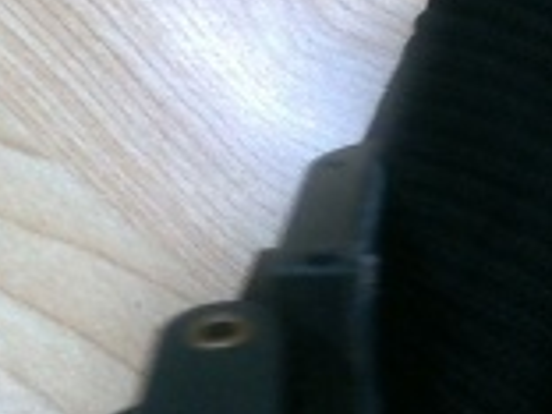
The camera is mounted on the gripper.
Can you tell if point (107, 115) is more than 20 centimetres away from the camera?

No.

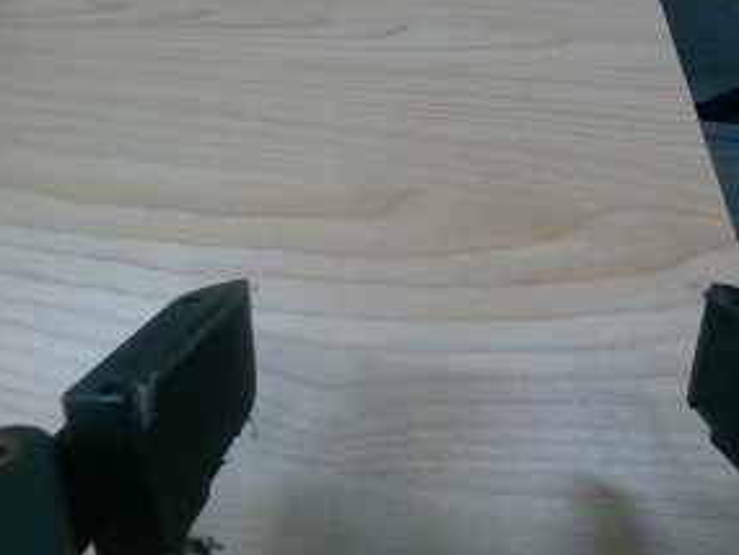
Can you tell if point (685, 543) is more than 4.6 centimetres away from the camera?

Yes.

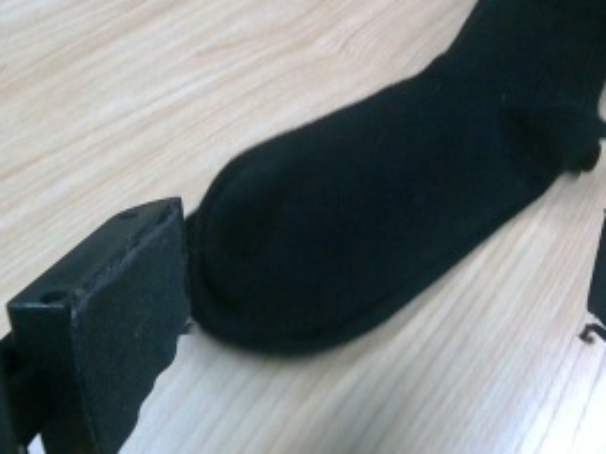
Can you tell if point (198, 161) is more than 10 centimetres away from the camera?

Yes.

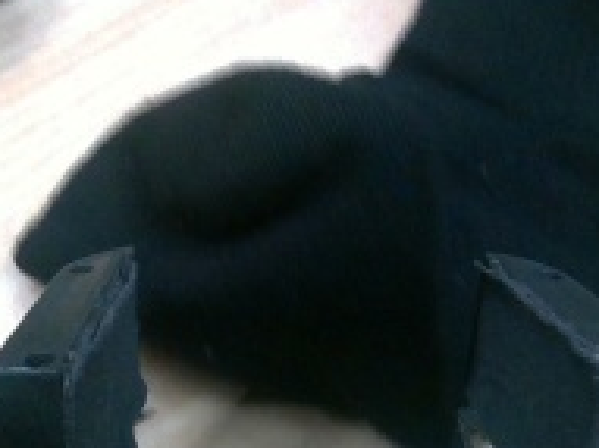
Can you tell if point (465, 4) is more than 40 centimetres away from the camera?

No.

